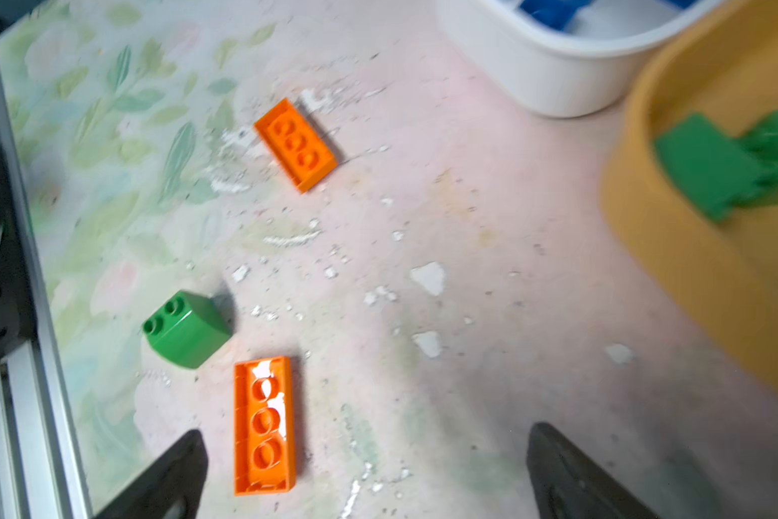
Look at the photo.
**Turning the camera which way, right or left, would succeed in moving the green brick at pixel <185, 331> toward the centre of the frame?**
left

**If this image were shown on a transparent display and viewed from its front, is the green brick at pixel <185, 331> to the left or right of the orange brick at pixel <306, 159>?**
left

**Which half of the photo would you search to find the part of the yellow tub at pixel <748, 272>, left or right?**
right

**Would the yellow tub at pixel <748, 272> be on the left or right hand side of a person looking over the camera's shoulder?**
right

